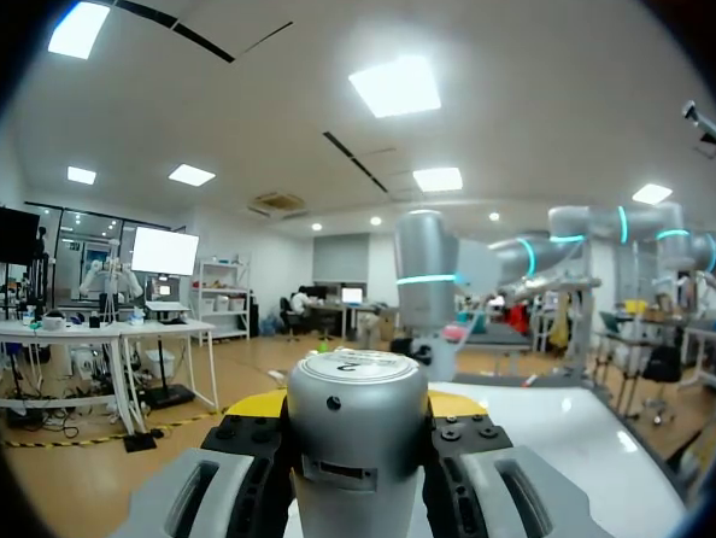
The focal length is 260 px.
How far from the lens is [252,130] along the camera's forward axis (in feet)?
7.34

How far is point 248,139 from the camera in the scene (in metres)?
2.39

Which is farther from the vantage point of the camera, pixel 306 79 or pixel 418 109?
pixel 418 109

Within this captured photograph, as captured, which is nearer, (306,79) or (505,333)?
(306,79)

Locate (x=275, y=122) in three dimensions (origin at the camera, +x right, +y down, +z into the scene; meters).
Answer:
(-0.816, -1.462, 2.143)

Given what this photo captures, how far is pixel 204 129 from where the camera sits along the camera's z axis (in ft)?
6.78

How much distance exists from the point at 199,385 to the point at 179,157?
2776 millimetres

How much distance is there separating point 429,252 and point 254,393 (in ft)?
8.01

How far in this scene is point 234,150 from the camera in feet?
8.43

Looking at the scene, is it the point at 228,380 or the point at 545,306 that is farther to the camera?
the point at 545,306

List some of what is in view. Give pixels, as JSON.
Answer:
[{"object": "silver-grey metal cylindrical probe", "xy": [357, 455]}]

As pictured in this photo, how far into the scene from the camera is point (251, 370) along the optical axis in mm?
2829

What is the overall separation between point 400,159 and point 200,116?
7.631 ft

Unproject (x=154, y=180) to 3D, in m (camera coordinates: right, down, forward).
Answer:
(-3.195, -1.451, 2.906)

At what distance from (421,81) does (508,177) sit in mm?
2127

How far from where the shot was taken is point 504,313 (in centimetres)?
413.7

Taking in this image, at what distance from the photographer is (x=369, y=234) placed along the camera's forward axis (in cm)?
552.9

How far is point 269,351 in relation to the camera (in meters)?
3.83
